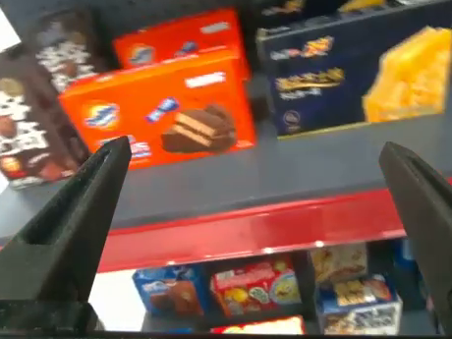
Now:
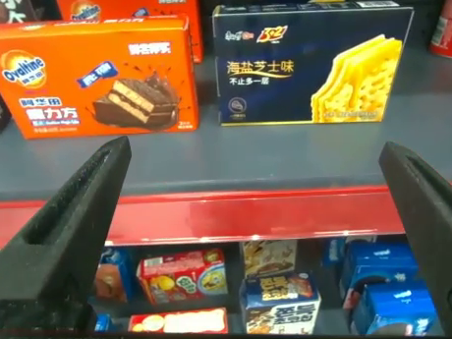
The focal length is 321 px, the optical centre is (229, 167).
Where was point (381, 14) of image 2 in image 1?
[424, 8]
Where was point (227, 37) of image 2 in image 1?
[274, 57]
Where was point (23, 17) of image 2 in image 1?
[91, 68]
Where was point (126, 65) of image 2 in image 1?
[186, 98]
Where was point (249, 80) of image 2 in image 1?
[299, 92]
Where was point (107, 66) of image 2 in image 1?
[170, 101]
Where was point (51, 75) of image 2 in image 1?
[123, 116]
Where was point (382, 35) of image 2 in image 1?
[428, 26]
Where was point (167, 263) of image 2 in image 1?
[238, 276]
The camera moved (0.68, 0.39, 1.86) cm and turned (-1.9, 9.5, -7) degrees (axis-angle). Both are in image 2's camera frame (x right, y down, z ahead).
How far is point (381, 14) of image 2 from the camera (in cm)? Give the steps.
Same point in image 1: (424, 8)
Lens distortion: small
Corrected for the turn = (424, 8) rotated by (1.9, -9.5, 7) degrees = (376, 29)
Shift in y = 29 - 14 = 15 px
Pixels from centre = 29 - 167 = -138 px
Depth = (focal length * move down - pixels from centre * move ahead) / shift = (321 * 0.39 - (-138) * 1.86) / 15 = (125.19 - (-256.68)) / 15 = 381.87 / 15 = 25.5 cm
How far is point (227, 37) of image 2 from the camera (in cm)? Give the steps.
Same point in image 1: (274, 57)
Lens distortion: small
Corrected for the turn = (274, 57) rotated by (1.9, -9.5, 7) degrees = (234, 50)
Shift in y = 50 - 37 = 13 px
Pixels from centre = 50 - 167 = -117 px
Depth = (focal length * move down - pixels from centre * move ahead) / shift = (321 * 0.39 - (-117) * 1.86) / 13 = (125.19 - (-217.62)) / 13 = 342.81 / 13 = 26.4 cm
